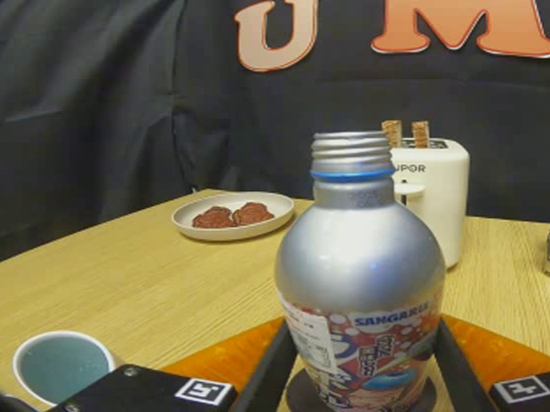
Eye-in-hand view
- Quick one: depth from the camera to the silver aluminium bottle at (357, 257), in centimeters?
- It's roughly 9.7 centimeters from the lens.
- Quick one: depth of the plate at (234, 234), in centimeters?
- It's roughly 49.3 centimeters from the lens.
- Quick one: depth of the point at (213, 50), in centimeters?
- It's roughly 87.5 centimeters from the lens.
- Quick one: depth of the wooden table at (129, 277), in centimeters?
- It's roughly 40.5 centimeters from the lens.
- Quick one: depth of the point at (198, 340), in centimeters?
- It's roughly 27.0 centimeters from the lens.
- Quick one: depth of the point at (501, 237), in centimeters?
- It's roughly 38.4 centimeters from the lens.
